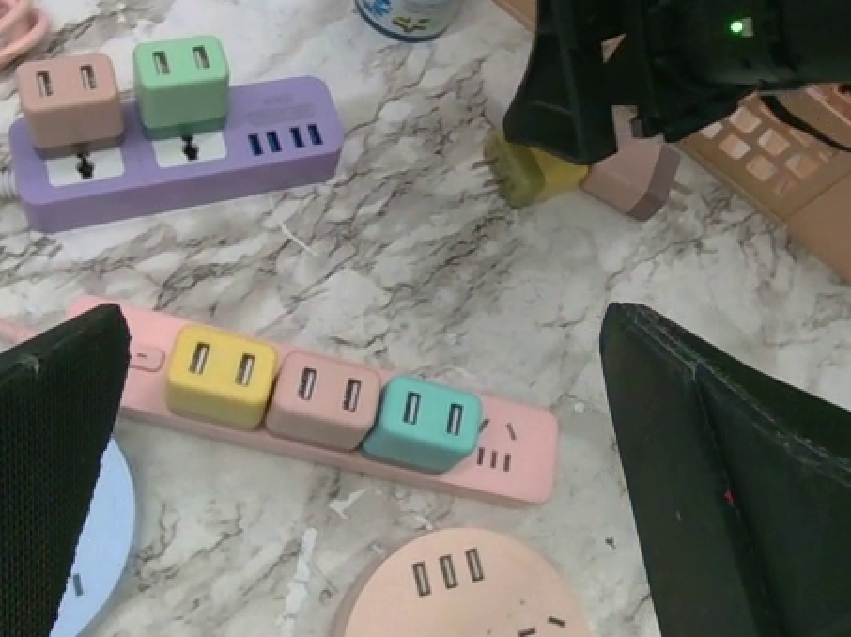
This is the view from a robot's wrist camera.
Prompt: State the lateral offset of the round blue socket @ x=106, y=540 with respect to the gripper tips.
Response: Best guess: 0.108 m to the left.

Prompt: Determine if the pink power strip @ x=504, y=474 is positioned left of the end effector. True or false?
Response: False.

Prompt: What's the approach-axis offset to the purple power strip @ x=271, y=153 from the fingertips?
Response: 0.207 m ahead.

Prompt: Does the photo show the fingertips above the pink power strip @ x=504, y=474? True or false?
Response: True.

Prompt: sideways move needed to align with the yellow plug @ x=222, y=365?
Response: 0.061 m to the left, approximately.

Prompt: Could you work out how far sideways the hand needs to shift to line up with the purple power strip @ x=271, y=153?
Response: Close to 0.057 m to the left.

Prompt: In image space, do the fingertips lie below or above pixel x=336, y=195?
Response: The fingertips appear below pixel x=336, y=195 in the photo.

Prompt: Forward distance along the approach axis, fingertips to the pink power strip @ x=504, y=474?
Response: About 0.065 m along the axis.

